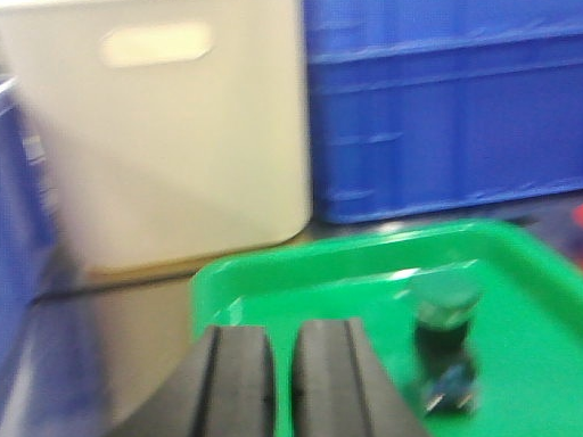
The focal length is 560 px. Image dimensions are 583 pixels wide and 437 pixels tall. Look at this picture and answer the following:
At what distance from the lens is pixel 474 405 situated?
1.013ft

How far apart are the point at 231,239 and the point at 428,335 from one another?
9.76 inches

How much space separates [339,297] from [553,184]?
289mm

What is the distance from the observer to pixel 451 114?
531mm

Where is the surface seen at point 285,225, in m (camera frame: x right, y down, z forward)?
(-0.006, 0.007, 0.521)

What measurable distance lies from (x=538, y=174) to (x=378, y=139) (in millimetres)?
177

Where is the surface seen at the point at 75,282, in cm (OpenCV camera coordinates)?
(-18.8, 5.6, 48.9)

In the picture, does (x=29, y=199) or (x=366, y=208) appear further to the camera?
(x=366, y=208)

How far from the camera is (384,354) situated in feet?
1.207

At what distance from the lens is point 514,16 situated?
1.665 feet

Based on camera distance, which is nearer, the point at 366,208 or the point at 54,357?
the point at 54,357

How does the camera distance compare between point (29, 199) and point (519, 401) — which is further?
point (29, 199)

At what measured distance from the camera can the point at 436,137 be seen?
53.8 cm

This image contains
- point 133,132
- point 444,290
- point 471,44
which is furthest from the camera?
point 471,44

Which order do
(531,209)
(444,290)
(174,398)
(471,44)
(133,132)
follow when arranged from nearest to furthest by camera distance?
(174,398) < (444,290) < (133,132) < (471,44) < (531,209)

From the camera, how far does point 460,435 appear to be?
0.988 ft

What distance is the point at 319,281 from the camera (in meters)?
0.450

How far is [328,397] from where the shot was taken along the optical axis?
0.082m

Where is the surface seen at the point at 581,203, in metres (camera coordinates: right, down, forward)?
(0.283, -0.015, 0.561)

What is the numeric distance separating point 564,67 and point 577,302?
0.268 meters

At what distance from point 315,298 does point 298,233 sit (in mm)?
120

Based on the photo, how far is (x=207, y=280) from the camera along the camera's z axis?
41.5cm

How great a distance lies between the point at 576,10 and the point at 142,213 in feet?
1.402
